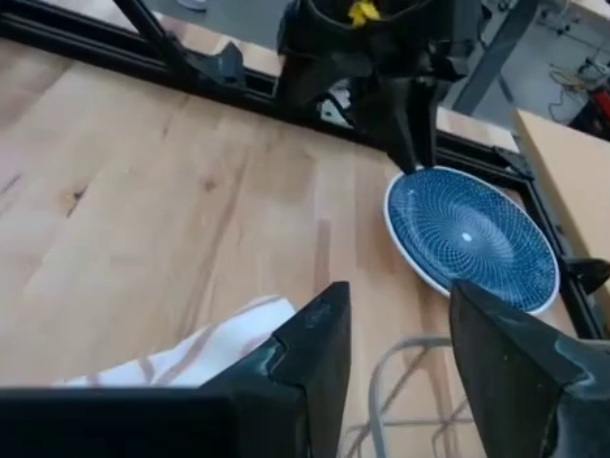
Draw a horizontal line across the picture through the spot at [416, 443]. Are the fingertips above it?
yes
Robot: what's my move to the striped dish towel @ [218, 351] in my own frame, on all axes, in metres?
0.092 to the left, 0.096 down and 0.113 forward
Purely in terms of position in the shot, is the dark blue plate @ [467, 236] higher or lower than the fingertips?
higher
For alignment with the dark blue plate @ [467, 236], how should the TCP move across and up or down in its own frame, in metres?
0.125 to the right and 0.129 down
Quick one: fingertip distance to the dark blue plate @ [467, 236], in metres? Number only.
0.428
